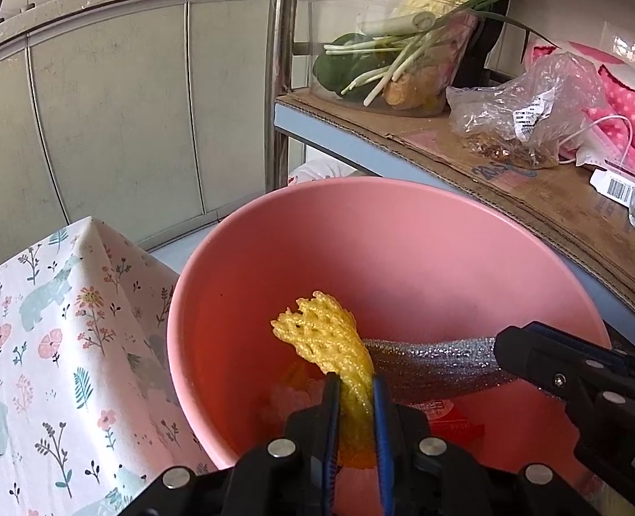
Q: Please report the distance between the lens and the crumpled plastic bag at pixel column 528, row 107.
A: 235 mm.
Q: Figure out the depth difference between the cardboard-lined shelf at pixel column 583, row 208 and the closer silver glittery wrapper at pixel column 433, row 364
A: 89 mm.
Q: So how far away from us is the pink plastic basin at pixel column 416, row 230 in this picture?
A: 246 mm.
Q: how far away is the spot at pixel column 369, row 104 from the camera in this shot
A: 374 mm.
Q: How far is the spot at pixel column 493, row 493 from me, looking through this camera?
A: 58 mm.
